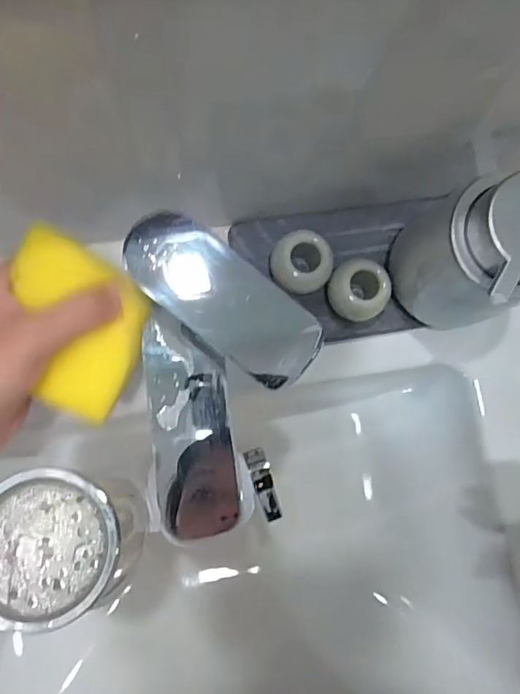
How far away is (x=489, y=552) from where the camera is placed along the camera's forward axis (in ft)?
1.35

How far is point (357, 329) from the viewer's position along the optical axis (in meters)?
0.40

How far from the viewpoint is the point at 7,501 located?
21.2cm

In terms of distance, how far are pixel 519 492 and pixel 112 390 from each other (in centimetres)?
33.3

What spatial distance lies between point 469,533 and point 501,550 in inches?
0.99

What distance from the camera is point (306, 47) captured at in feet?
1.21

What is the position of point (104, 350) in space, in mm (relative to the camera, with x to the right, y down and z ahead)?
(-76, 2, 257)

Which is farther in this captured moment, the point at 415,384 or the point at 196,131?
the point at 415,384

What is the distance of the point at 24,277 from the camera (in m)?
0.25

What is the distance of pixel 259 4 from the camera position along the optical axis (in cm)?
35.7

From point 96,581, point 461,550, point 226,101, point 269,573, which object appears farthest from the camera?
point 269,573

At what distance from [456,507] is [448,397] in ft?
0.29

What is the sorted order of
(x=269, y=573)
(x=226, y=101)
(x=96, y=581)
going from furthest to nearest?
(x=269, y=573), (x=226, y=101), (x=96, y=581)

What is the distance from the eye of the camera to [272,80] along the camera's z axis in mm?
378

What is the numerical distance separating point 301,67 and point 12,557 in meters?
0.35

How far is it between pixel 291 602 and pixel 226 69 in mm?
428

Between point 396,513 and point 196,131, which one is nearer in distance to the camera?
point 196,131

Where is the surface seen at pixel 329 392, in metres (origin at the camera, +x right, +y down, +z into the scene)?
(0.064, 0.042, 0.486)

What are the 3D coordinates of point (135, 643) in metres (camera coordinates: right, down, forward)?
(-0.103, 0.245, 0.435)

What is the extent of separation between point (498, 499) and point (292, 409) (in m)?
0.19

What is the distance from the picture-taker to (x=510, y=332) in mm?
423

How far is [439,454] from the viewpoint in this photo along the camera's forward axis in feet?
1.45

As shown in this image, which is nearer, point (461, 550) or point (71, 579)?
point (71, 579)
